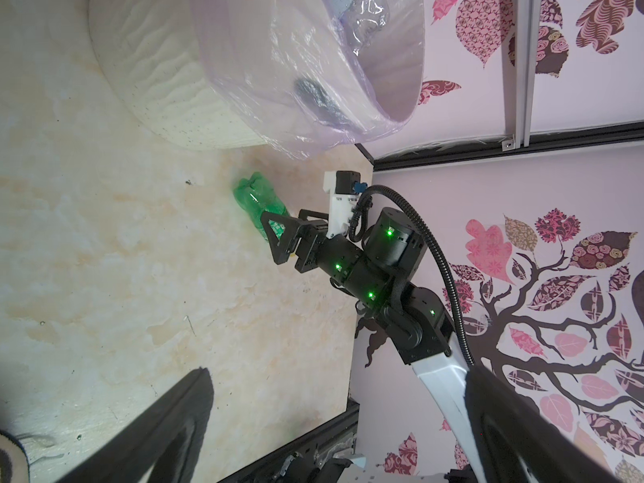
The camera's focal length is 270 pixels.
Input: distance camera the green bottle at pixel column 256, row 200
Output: Approximately 44.3 cm
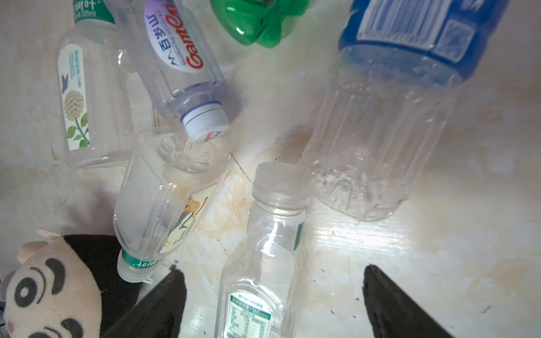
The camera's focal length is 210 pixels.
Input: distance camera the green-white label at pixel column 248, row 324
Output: Approximately 14.4 cm
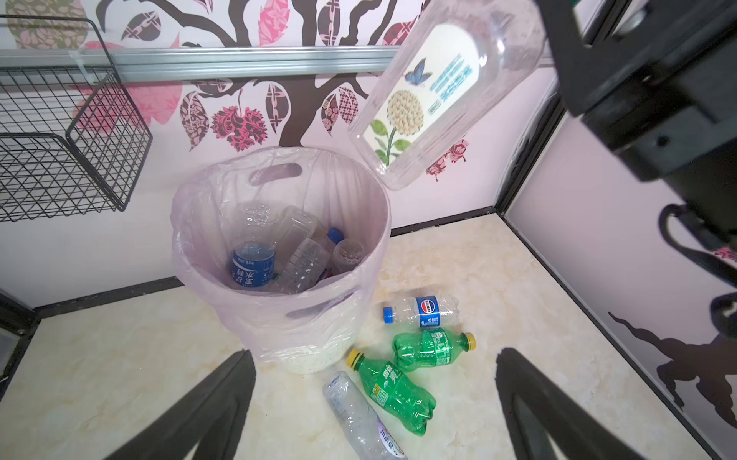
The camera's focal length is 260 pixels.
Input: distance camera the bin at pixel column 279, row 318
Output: Approximately 25.7 cm
